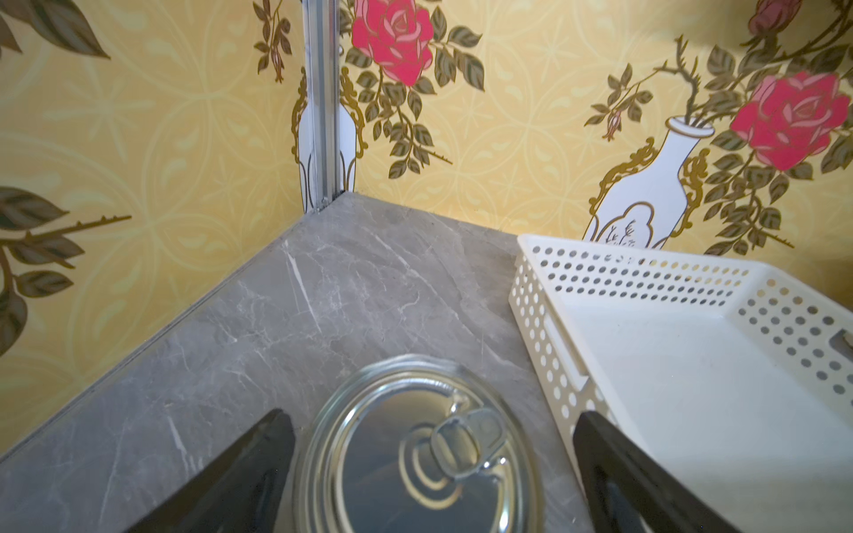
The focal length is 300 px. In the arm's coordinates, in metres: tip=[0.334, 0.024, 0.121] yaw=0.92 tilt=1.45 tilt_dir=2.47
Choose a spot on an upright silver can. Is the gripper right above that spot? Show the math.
Upright silver can: pixel (415, 467)
Going straight down, the gripper lands at: (419, 461)
Error right in the image ≈ -0.002 m
Error up in the image ≈ -0.001 m
Image right, in the arm's axes = (cos(yaw), sin(yaw)) = (cos(0.92), sin(0.92)) = (0.606, 0.796)
Image up, in the arm's axes = (-sin(yaw), cos(yaw)) = (-0.796, 0.606)
Move = error right × image right + error up × image up = -0.002 × (0.606, 0.796) + (-0.001) × (-0.796, 0.606) = (0.000, -0.002) m
Target = tip + move = (0.334, 0.024) + (0.000, -0.002) = (0.334, 0.022) m
Length of the move = √(0.000² + (-0.002)²) = 0.002 m
Lined up (within 0.02 m)? 0.002 < 0.02, so yes
